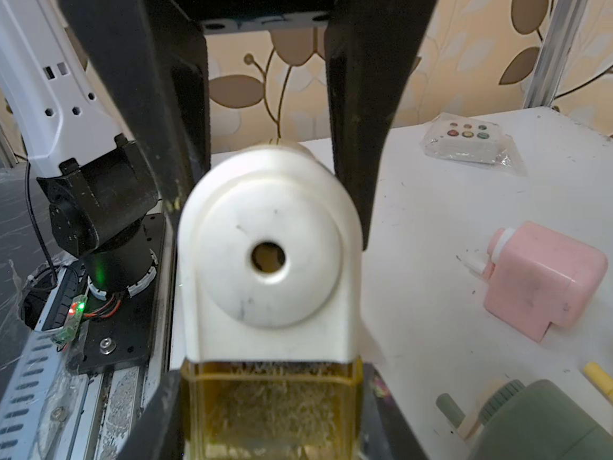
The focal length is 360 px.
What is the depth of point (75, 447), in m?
0.268
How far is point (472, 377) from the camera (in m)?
0.292
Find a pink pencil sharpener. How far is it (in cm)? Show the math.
Pixel: (544, 272)
Edge pixels: (513, 326), (559, 233)
Size in pixels = √((559 − 513)² + (326 − 233)²) = 104 px
Real size ≈ 8.7 cm
Depth = focal length × real size / size in pixels = 360 × 8.7 / 104 = 30.1 cm
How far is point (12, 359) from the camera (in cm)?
32.9
